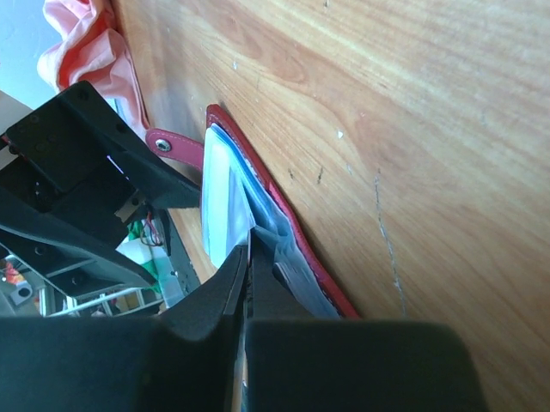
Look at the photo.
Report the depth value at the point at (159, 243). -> 53.2 cm from the camera.
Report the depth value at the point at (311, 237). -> 12.5 cm from the camera.
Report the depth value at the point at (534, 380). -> 6.4 cm from the camera.
